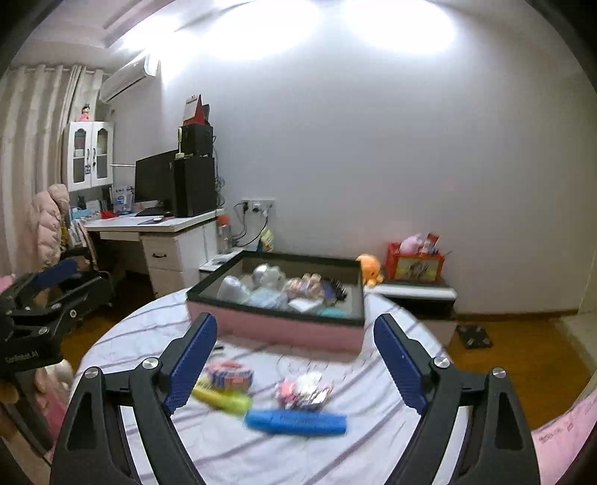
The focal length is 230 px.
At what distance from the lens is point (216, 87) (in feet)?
4.132

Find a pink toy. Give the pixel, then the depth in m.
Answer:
(230, 375), 0.215 m

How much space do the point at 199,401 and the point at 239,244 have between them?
4.663 ft

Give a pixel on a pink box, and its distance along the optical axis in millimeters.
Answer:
[284,328], 306 millimeters

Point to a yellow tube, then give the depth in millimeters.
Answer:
(222, 399), 203 millimeters

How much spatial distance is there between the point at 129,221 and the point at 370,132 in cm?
167.4

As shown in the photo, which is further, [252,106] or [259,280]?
[252,106]

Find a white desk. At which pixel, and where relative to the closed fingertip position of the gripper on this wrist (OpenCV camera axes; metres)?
(157, 228), offset (-0.732, -0.184, 0.940)

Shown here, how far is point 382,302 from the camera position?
1.370 feet

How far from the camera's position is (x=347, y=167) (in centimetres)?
126.6

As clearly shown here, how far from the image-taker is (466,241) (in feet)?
3.959

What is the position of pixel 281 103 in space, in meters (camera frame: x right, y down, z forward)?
(-0.079, -0.959, 1.219)

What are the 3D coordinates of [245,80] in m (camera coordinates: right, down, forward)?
(-0.331, -1.191, 1.207)

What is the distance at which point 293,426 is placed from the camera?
176mm

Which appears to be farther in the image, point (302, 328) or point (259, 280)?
point (259, 280)

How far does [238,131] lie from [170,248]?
87.3 cm

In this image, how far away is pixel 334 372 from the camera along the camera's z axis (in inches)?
10.19

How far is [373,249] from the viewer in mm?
1386

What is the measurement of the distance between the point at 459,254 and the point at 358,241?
0.723m

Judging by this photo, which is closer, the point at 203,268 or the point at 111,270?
the point at 203,268

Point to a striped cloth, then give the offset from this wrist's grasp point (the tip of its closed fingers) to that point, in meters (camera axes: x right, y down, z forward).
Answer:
(336, 448), offset (0.039, 0.144, 0.028)

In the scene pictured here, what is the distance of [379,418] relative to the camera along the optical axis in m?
0.185
